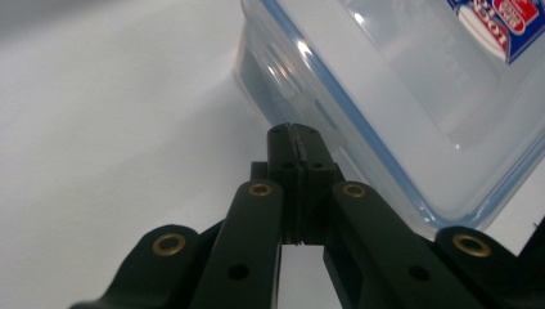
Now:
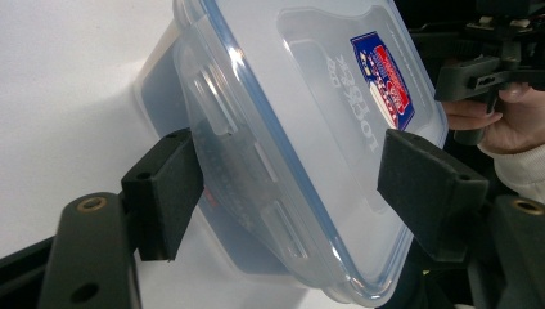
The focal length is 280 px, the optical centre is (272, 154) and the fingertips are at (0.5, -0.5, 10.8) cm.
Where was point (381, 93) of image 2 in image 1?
[479, 16]
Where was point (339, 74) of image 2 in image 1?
[410, 11]
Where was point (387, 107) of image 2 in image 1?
[489, 31]
